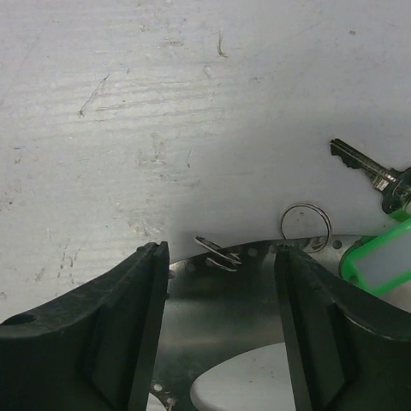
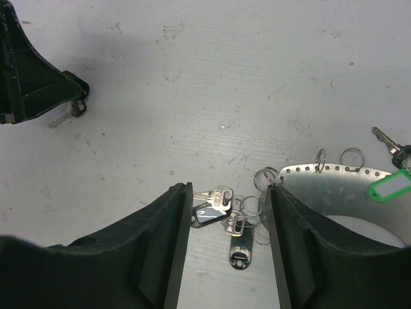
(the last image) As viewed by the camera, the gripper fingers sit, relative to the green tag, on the left.
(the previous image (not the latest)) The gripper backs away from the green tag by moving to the left.
